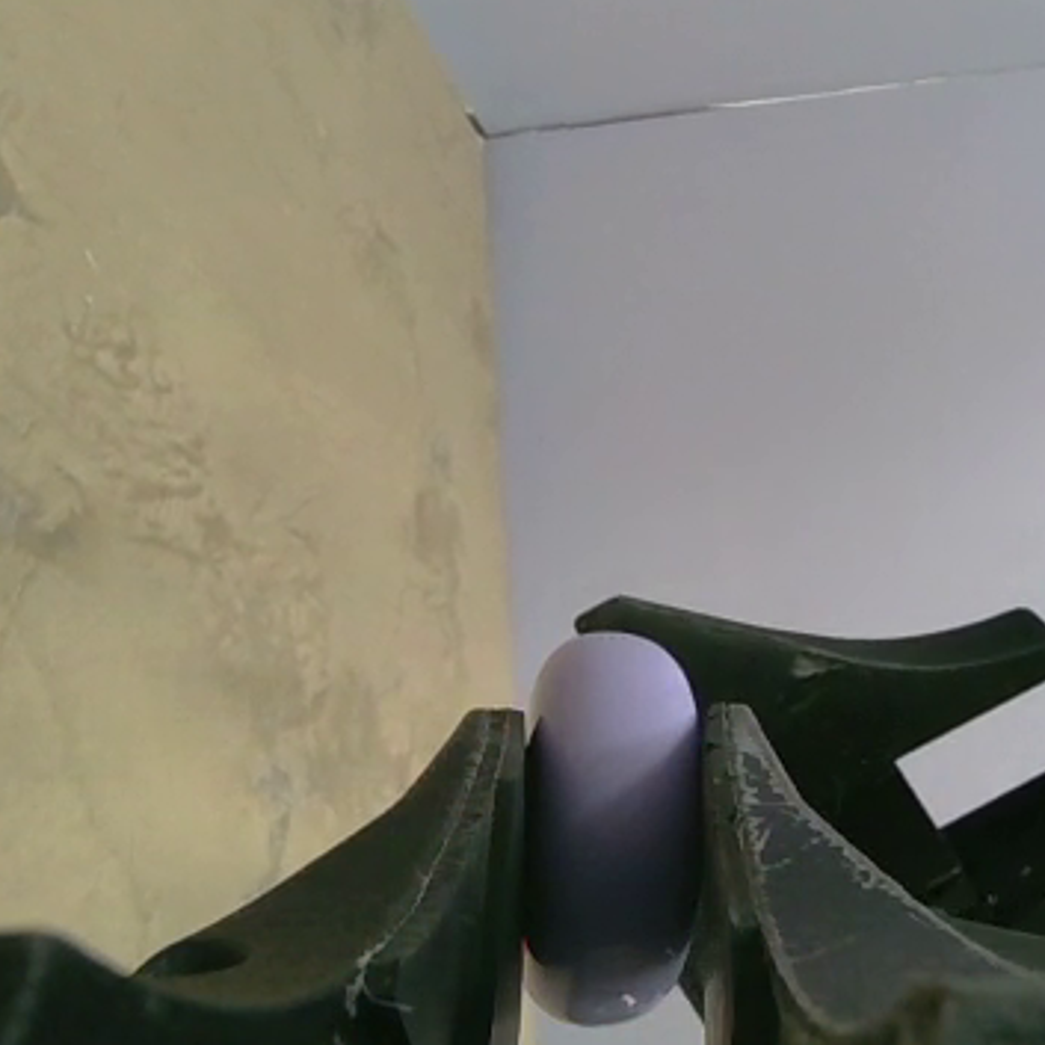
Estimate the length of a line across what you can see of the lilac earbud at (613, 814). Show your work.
Physical span ≈ 4.5 cm
Endpoints: (610, 1023), (617, 635)
Span in the image = √((617 - 610)² + (1023 - 635)²) = 388 px
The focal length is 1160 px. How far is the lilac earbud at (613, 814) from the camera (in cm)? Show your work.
Depth = focal length × physical span / span in the image = 1160 × 4.5 / 388 = 13.5 cm
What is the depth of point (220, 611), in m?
0.369
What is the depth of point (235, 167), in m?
0.408
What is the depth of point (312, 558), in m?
0.444
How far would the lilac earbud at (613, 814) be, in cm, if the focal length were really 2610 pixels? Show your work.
Depth = focal length × physical span / span in the image = 2610 × 4.5 / 388 = 30.3 cm
